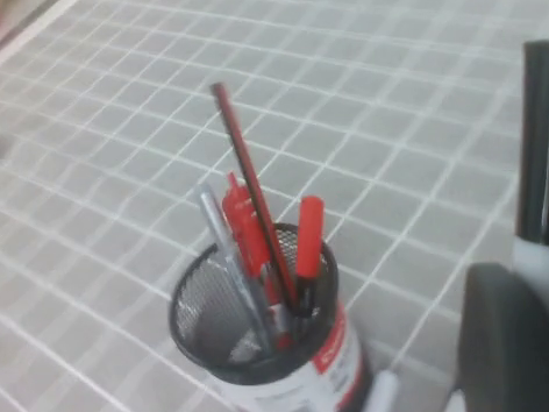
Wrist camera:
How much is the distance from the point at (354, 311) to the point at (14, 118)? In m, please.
Best guess: 0.483 metres.

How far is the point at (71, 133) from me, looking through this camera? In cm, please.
Maybe 70.7 centimetres.

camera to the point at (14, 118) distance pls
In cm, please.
Approximately 76.0 centimetres.

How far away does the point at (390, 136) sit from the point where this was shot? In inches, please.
Around 22.0 inches.

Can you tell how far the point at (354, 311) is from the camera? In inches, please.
Estimated at 17.5 inches.

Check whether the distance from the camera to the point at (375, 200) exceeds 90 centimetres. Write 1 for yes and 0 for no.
0

